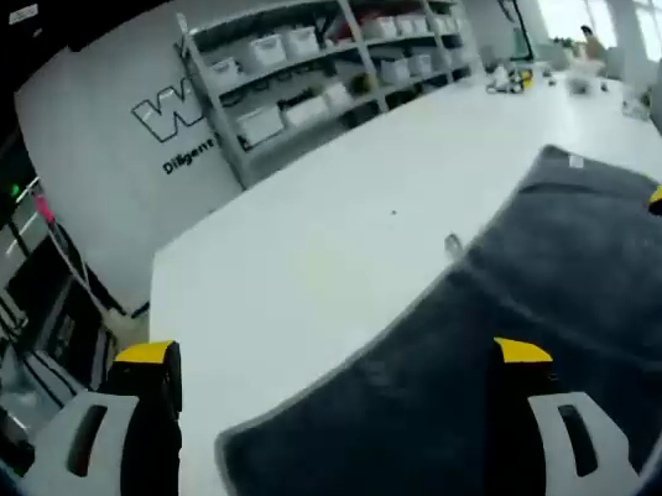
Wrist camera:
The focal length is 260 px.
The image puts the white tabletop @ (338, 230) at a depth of 45 cm.
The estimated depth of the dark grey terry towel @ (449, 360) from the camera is 20 cm.
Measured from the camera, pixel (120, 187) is 168 cm away.
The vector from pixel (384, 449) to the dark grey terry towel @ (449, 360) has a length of 10 cm.
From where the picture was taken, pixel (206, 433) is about 21 cm away.
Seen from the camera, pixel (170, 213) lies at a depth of 205 cm.
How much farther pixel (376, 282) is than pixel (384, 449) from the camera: 16 cm.
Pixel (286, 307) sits 34 cm from the camera.
